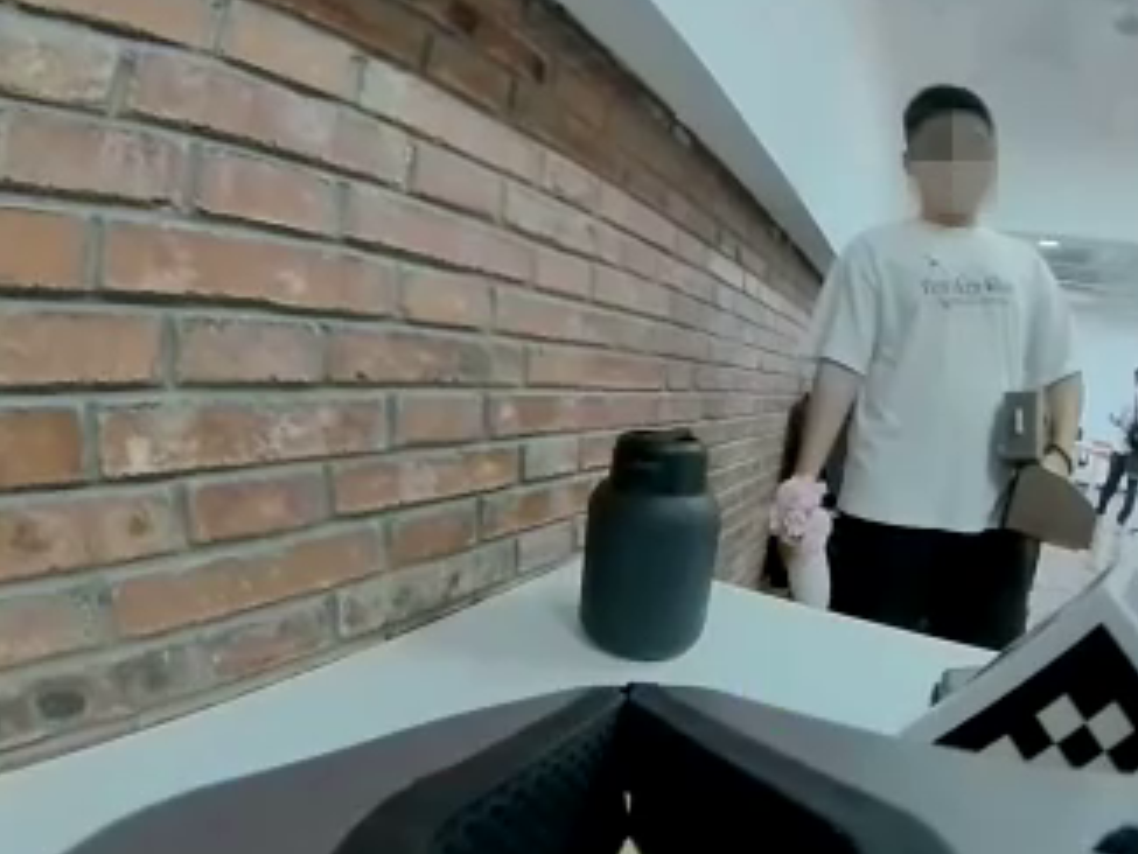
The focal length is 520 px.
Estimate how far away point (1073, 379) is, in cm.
87.6
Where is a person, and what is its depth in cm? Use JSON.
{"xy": [933, 418], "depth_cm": 90.3}
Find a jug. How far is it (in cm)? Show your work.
Pixel: (646, 547)
Edges: (584, 537), (717, 549)
Span in the image = sqrt((717 - 584)**2 + (549 - 537)**2) = 134 px
Real span ~ 12.9 cm
Depth = focal length * real span / span in the image = 520 * 12.9 / 134 = 50.1 cm
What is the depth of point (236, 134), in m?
0.286
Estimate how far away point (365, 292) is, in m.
0.407
